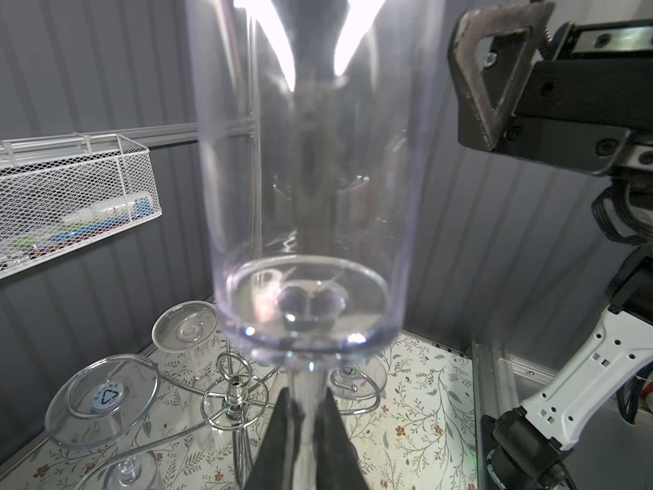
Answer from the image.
What's the z-distance of the spot at column 143, row 20 from the camera? -> 47.2cm.
what depth is the recycling-triangle sticker at column 107, row 397 at -> 19.3cm.
Estimate depth: the spot at column 569, row 415. -> 41.5cm.
